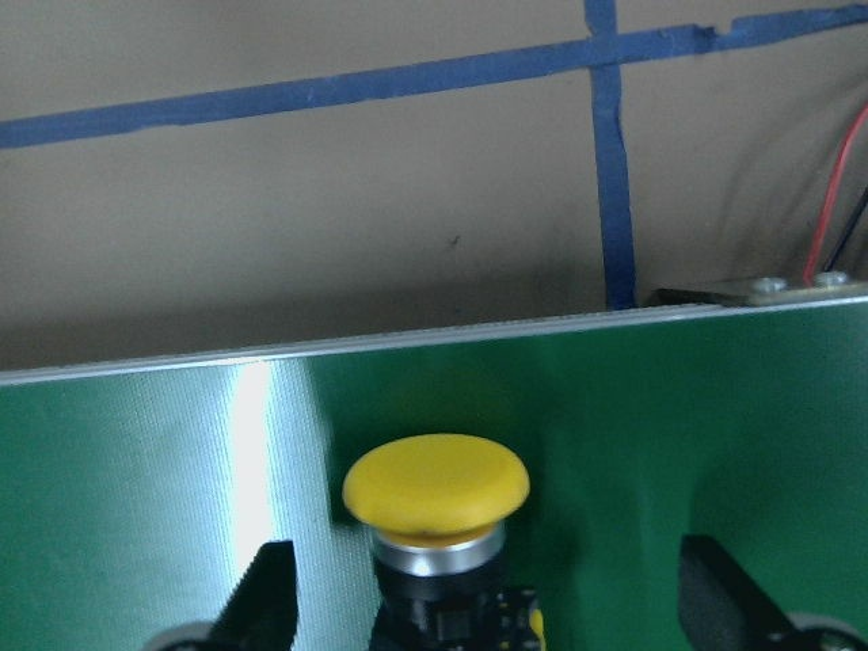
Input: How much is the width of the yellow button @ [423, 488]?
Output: 2.7 centimeters
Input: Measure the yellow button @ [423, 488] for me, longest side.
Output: 4.2 centimeters
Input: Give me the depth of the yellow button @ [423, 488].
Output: 13.7 centimeters
